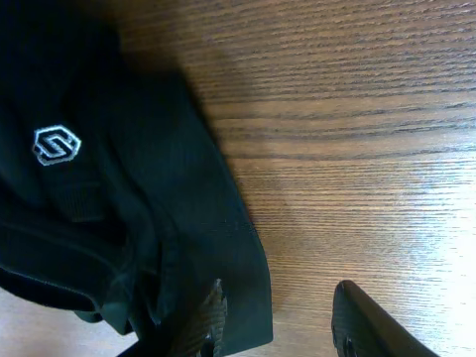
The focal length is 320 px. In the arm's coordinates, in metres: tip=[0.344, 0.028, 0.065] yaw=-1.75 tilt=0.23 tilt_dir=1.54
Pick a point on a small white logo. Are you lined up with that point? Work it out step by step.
Small white logo: pixel (57, 142)
Spot straight below the gripper: (311, 182)
Offset right in the picture ≈ -0.099 m
Offset up in the picture ≈ 0.028 m
Picture right, in the arm's axes = (cos(yaw), sin(yaw)) = (cos(-1.75), sin(-1.75)) = (-0.178, -0.984)
Picture up, in the arm's axes = (-sin(yaw), cos(yaw)) = (0.984, -0.178)
Move = offset right * picture right + offset up * picture up = -0.099 * (-0.178, -0.984) + 0.028 * (0.984, -0.178) = (0.045, 0.092) m
Goal = tip + move = (0.344, 0.028) + (0.045, 0.092) = (0.389, 0.120) m
Distance to move = sqrt(0.045^2 + 0.092^2) = 0.102 m
Lined up (within 0.02 m)? 0.102 >= 0.02, so no
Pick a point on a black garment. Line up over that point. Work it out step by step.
Black garment: pixel (107, 231)
Spot straight below the gripper: (311, 182)
Offset right in the picture ≈ -0.092 m
Offset up in the picture ≈ -0.019 m
Picture right, in the arm's axes = (cos(yaw), sin(yaw)) = (cos(-1.75), sin(-1.75)) = (-0.178, -0.984)
Picture up, in the arm's axes = (-sin(yaw), cos(yaw)) = (0.984, -0.178)
Move = offset right * picture right + offset up * picture up = -0.092 * (-0.178, -0.984) + (-0.019) * (0.984, -0.178) = (-0.002, 0.094) m
Goal = tip + move = (0.344, 0.028) + (-0.002, 0.094) = (0.342, 0.122) m
Distance to move = sqrt((-0.002)^2 + 0.094^2) = 0.094 m
Already lined up (within 0.02 m)? 0.094 >= 0.02, so no
